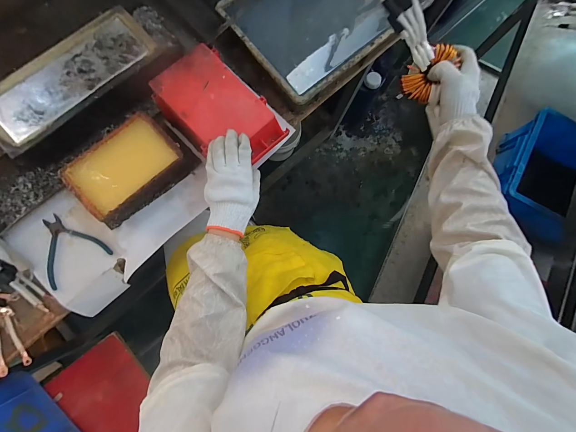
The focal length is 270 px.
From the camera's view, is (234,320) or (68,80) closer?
(234,320)

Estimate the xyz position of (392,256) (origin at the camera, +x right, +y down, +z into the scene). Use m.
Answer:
(0.488, 0.188, 1.276)

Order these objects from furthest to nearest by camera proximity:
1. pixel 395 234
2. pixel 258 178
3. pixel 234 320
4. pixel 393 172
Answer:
pixel 393 172 > pixel 395 234 > pixel 258 178 > pixel 234 320

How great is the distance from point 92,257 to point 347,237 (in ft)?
3.624

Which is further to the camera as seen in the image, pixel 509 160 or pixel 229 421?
pixel 509 160

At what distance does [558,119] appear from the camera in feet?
2.963

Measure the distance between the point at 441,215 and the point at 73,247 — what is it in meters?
0.703

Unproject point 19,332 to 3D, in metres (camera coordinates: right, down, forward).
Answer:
(-0.539, 0.235, 0.548)

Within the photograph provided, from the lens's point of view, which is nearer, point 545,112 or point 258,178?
point 258,178

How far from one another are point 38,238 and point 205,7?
65.9cm

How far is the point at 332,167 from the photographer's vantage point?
58.27 inches

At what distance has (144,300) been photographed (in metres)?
1.300

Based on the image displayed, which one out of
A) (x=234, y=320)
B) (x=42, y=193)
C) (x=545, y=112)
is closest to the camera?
(x=234, y=320)

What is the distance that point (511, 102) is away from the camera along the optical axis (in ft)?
3.154

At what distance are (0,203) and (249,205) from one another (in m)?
0.541

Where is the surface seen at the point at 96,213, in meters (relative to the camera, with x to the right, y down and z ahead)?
(-0.361, -0.005, 0.513)

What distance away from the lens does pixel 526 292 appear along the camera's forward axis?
0.304m

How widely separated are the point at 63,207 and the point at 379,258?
1.195 metres

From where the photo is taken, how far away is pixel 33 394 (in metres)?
0.555

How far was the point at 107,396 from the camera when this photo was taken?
61.2 centimetres

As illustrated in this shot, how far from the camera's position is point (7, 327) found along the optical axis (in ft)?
1.745

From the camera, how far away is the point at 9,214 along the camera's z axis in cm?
56.1

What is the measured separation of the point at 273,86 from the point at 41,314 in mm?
698
